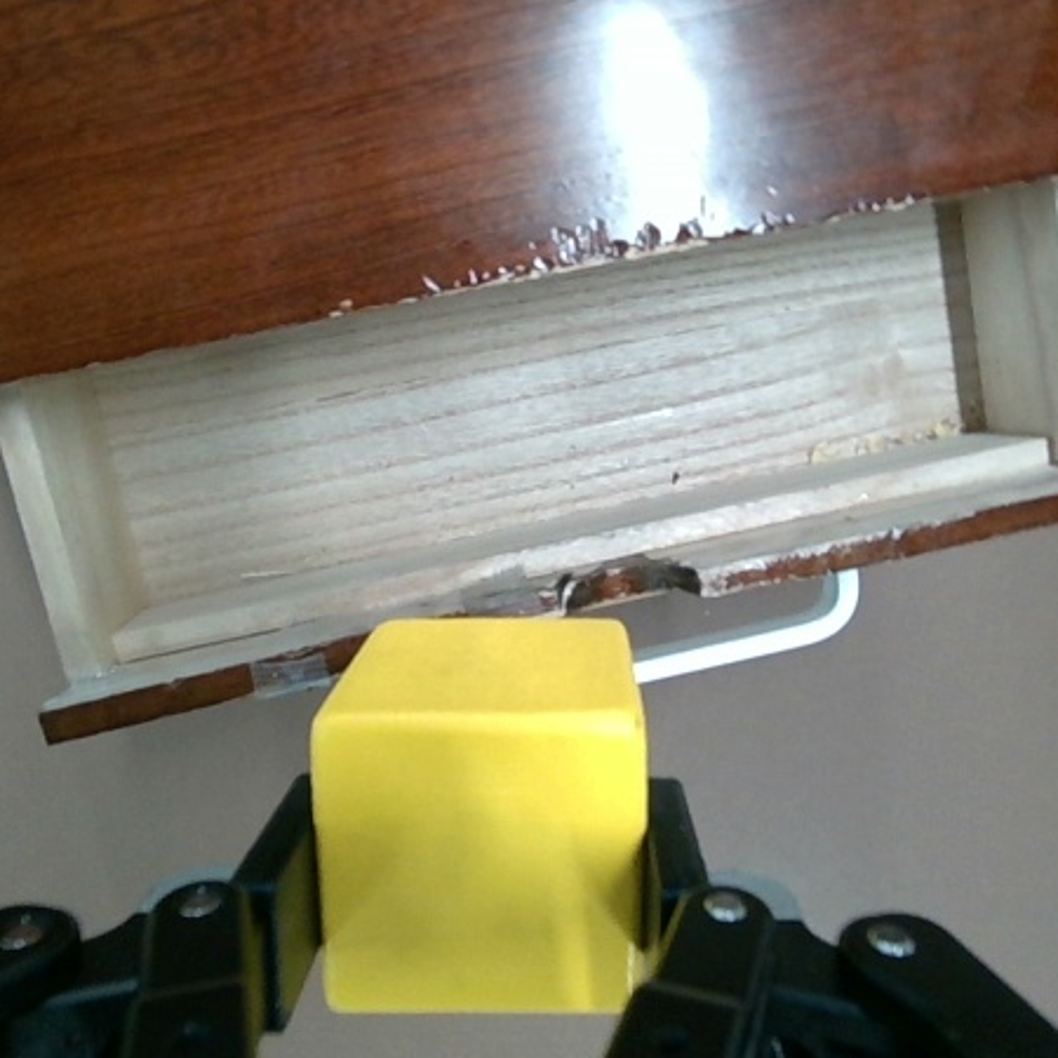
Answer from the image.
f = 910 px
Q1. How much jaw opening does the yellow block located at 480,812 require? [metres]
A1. Approximately 0.050 metres

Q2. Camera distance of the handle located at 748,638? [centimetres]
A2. Approximately 34.6 centimetres

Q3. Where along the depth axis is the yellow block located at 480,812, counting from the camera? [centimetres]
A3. Approximately 13.4 centimetres

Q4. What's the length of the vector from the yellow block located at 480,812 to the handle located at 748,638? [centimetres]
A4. Approximately 22.8 centimetres

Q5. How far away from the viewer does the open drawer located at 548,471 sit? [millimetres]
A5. Approximately 311 millimetres

